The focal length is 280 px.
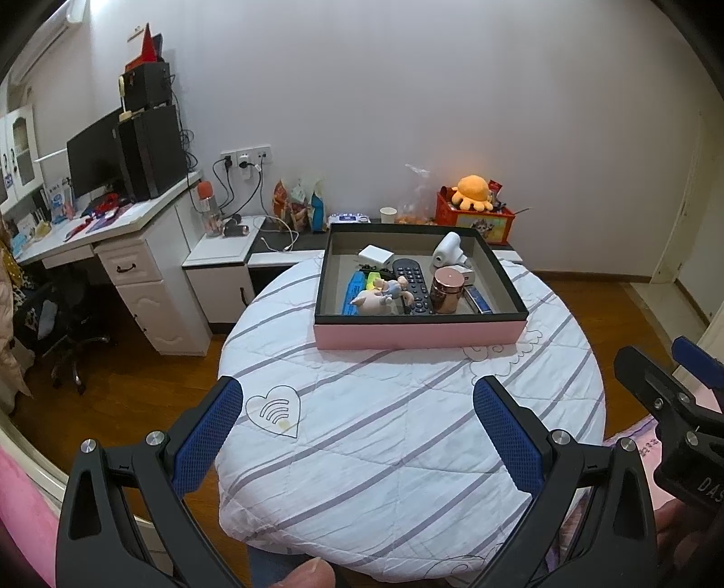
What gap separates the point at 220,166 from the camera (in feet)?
3.604

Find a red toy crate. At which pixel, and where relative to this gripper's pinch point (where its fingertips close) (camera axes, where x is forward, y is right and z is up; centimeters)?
[475, 213], offset (94.1, 51.1, 39.3)

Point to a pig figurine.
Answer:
(378, 299)

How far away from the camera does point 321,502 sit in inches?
8.27

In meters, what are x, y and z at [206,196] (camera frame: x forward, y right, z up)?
(1.026, -0.645, 0.437)

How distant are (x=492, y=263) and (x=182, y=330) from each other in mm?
1205

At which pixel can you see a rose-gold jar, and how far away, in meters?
(446,290), 0.372 meters

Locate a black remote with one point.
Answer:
(412, 283)

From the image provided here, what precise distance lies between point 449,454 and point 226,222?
1.262 meters

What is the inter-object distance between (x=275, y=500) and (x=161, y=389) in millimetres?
1204

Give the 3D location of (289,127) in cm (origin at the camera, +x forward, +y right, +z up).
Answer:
(102.8, -28.5, 74.0)

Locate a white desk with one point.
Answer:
(113, 232)

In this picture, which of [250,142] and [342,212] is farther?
[342,212]

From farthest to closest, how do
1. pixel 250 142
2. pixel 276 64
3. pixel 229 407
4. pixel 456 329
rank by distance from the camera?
pixel 250 142
pixel 276 64
pixel 456 329
pixel 229 407

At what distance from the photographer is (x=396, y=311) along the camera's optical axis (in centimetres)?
40.6

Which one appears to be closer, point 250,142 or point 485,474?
point 485,474

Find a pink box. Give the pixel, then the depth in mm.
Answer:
(419, 334), 337 mm

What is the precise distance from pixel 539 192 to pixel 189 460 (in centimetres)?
168.9

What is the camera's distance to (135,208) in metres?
0.792

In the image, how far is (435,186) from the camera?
121.8 centimetres

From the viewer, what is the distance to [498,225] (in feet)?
3.640

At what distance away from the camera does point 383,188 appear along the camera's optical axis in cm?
123.4

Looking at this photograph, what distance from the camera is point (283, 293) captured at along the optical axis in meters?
0.437
